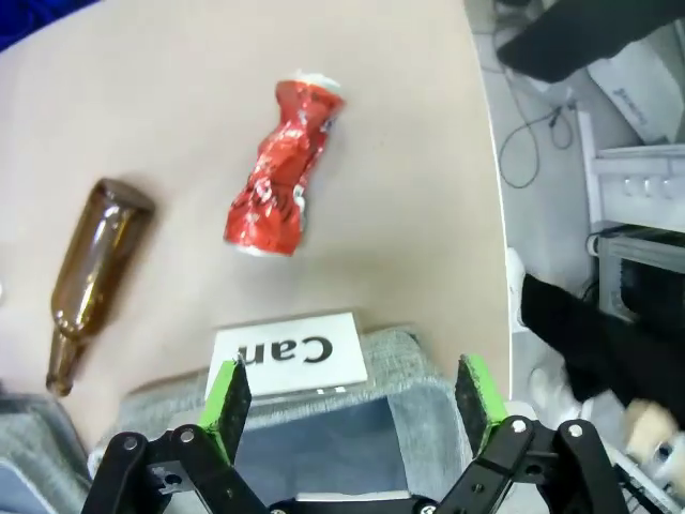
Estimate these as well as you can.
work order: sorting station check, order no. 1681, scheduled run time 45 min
Operator: The red can at (282, 167) — depth? In m, please.
Robot: 0.245 m
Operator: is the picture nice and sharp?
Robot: not really, it looks a bit soft and blurry, though it's brightly lit.
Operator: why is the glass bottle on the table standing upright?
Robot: it isn't upright, the bottle is lying on its side.
Operator: Which is the more distant of the surface at (537, 107) and the surface at (370, 347)?
Robot: the surface at (537, 107)
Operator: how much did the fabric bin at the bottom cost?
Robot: can't tell from the photo
Operator: If I'm looking through this camera, how far away is the surface at (54, 178)? In m, please.
Robot: 0.261 m
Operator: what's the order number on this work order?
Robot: order no. 1681
